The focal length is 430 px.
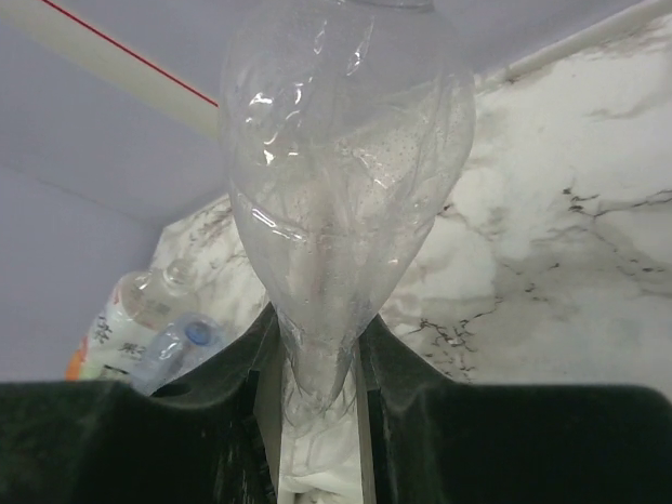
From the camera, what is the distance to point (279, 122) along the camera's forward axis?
0.142 meters

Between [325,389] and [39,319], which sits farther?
[39,319]

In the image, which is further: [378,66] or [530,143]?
[530,143]

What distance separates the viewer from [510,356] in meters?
0.179

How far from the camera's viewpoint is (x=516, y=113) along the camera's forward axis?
22.5 cm

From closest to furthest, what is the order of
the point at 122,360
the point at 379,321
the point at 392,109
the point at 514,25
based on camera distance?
the point at 379,321
the point at 392,109
the point at 514,25
the point at 122,360

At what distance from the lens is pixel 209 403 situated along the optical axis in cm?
6.1

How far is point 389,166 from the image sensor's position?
5.84 inches

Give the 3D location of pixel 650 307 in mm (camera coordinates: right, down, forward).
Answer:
(111, 20, 146)

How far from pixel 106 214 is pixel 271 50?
67.1 centimetres

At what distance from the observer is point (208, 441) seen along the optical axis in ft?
0.177

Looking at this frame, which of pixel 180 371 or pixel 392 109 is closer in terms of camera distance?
pixel 392 109

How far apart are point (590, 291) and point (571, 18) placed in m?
0.148

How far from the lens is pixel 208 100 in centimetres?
26.4

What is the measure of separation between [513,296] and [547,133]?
84 mm

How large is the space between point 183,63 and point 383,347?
12.09 inches

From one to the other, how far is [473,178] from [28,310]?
0.665 meters

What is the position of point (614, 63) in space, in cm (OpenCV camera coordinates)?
(12.9, -8.7, 19.2)

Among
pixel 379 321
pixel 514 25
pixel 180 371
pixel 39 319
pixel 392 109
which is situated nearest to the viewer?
pixel 379 321

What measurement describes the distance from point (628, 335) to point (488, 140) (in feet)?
0.416

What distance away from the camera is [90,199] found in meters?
0.686

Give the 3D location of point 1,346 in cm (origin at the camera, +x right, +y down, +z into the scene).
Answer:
(-47.0, 13.3, 59.5)

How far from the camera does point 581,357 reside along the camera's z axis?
157mm
